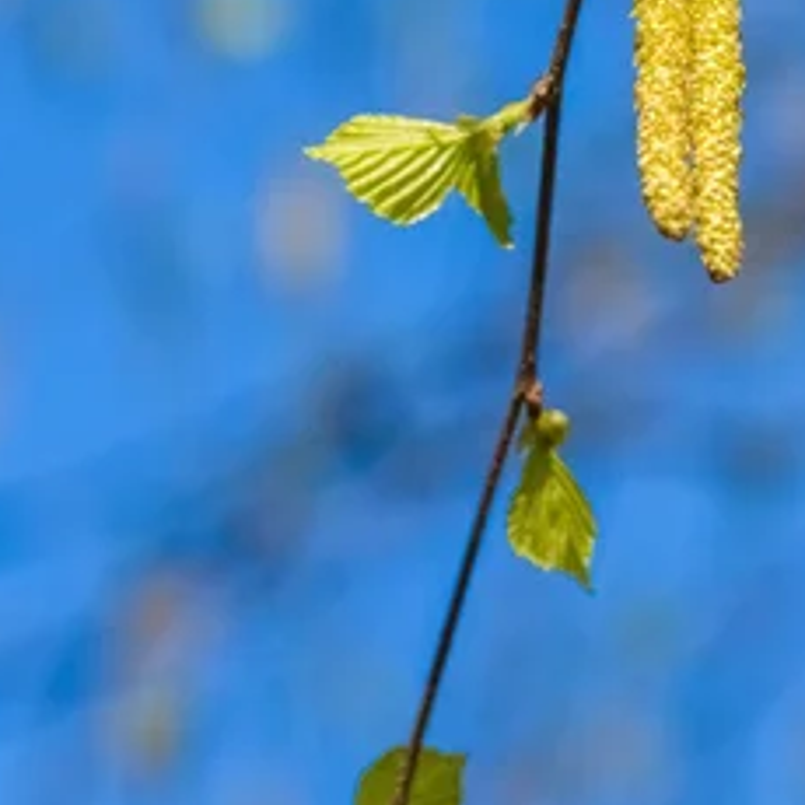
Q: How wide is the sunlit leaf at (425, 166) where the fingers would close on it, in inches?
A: 0.4 inches
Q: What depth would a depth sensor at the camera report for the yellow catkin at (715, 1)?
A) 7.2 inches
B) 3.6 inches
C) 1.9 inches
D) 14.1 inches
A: D
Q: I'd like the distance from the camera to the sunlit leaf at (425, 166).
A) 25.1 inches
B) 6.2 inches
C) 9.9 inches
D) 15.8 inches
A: D
